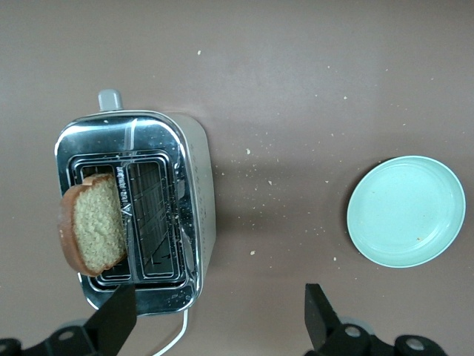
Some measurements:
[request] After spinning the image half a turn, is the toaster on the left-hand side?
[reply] No
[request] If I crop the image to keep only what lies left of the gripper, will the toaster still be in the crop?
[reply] Yes
